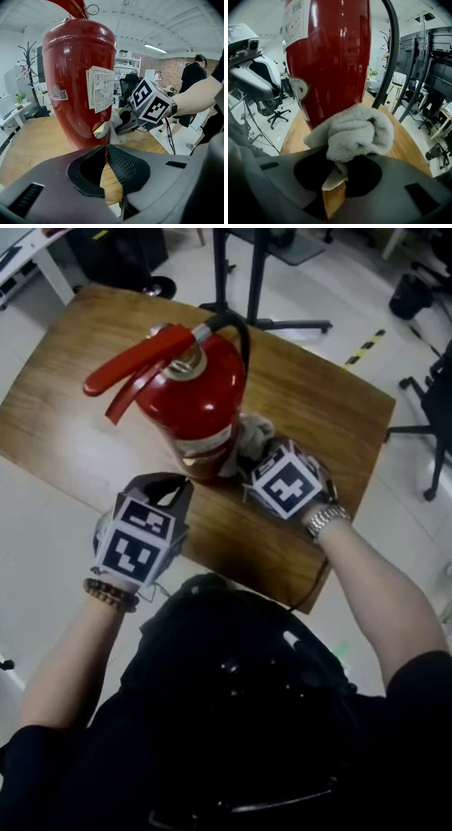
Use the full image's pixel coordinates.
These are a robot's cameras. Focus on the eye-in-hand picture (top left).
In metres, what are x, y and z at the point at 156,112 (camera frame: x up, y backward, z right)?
(-0.001, -0.131, 0.097)

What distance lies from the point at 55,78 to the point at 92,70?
0.062m

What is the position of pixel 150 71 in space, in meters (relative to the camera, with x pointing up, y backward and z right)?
(2.607, -3.612, 2.547)

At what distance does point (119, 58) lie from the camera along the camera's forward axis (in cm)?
248.7

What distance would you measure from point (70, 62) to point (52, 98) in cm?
5.9

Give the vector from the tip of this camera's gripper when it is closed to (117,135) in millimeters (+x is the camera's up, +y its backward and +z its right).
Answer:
(-31, -109, 23)

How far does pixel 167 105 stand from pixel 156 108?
3.2 cm

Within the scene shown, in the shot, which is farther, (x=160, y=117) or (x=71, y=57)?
(x=160, y=117)

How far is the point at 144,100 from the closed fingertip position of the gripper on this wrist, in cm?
10.1

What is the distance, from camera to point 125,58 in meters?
2.443

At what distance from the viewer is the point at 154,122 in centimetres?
14.7

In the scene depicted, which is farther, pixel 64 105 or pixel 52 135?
pixel 52 135

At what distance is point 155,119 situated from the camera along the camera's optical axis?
0.144 m

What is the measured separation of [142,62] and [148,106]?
5.012 meters

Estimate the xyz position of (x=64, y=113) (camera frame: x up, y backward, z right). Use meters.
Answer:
(-0.003, -0.085, -0.071)

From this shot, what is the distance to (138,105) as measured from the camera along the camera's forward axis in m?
0.145

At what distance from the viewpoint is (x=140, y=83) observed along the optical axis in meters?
0.150

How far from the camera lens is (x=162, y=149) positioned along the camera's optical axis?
0.984ft

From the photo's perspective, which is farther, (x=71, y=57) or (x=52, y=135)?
(x=52, y=135)

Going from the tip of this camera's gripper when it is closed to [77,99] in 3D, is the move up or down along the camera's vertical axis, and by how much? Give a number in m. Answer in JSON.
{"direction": "up", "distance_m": 0.066}

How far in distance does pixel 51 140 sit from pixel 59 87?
1.288ft

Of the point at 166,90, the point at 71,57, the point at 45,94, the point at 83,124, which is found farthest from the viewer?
the point at 166,90

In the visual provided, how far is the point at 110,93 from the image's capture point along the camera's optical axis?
10.5 cm

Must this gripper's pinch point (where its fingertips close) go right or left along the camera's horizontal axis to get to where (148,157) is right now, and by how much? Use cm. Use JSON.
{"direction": "right", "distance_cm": 3.9}

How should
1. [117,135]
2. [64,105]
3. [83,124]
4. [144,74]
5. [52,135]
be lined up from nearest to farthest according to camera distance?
[64,105] < [83,124] < [117,135] < [52,135] < [144,74]

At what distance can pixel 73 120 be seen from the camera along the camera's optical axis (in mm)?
92

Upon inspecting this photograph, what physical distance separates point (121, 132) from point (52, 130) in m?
0.447
